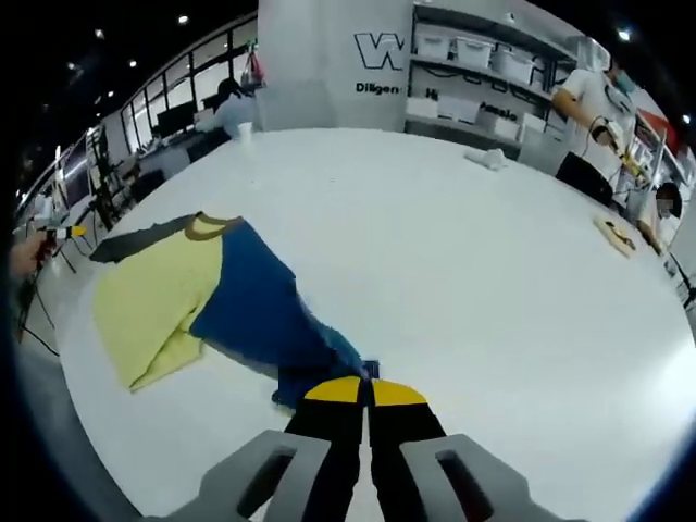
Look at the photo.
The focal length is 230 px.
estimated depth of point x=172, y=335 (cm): 18.4
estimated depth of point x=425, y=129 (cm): 190.9
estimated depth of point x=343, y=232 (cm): 32.0
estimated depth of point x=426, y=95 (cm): 175.5
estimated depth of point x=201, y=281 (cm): 24.7
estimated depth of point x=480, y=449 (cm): 4.6
